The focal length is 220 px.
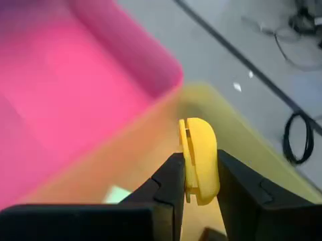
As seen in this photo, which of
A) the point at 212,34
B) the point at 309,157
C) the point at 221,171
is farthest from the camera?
the point at 212,34

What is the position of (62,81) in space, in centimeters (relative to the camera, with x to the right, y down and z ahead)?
(-10.0, -4.0, 22.9)

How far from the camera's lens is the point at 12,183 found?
181 mm

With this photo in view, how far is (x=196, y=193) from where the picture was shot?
0.092 m

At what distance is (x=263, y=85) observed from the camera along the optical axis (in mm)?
1468

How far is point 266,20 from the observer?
183.9 centimetres

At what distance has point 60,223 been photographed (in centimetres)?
3.6

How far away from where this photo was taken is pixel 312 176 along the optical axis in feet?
3.972

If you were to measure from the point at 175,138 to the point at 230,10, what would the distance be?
6.373 feet

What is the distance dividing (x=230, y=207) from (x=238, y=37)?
5.999 ft

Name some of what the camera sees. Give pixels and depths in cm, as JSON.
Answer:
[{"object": "pink tray", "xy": [62, 100], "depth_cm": 22.0}]

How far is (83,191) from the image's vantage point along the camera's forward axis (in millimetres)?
174

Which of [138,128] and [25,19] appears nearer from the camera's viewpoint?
[138,128]

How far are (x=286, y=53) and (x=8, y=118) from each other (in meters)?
1.950

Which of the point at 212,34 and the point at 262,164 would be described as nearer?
the point at 262,164

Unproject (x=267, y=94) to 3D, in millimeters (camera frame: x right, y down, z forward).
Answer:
(734, -178, 1435)

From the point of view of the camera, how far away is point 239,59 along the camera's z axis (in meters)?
1.553

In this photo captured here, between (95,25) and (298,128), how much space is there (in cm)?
146.2
